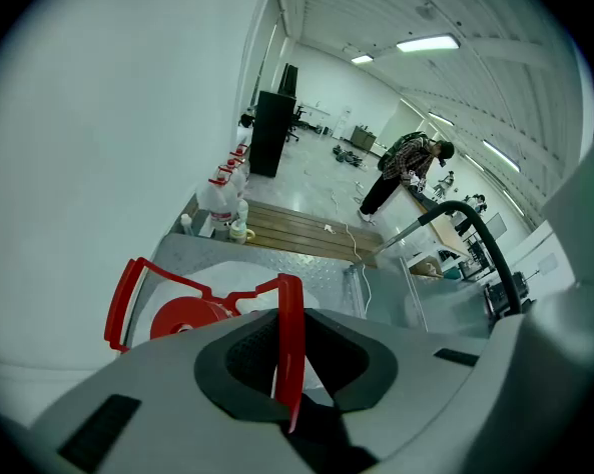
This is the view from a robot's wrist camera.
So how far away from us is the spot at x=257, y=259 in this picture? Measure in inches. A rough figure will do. 29
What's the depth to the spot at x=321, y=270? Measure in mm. 817
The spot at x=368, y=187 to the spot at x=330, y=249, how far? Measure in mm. 2416
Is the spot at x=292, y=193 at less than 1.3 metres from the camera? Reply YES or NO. NO
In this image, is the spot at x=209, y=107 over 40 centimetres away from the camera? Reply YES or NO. YES
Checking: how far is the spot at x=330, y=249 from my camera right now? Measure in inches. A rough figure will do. 57
